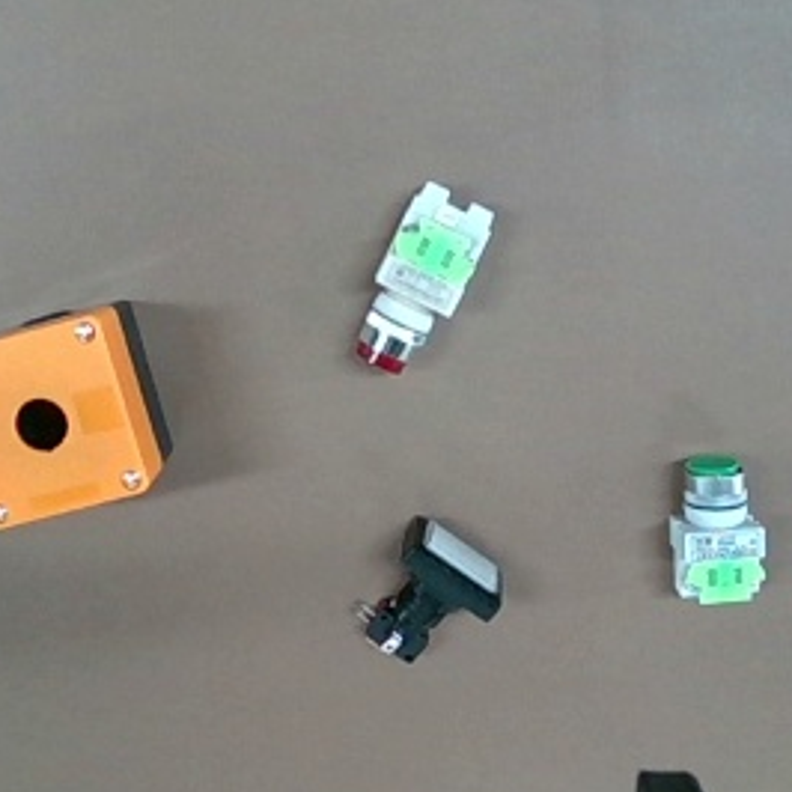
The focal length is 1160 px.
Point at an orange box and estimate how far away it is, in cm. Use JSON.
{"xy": [52, 400], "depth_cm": 47.0}
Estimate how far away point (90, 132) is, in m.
0.514
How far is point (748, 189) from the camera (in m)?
0.520
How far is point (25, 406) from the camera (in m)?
0.472
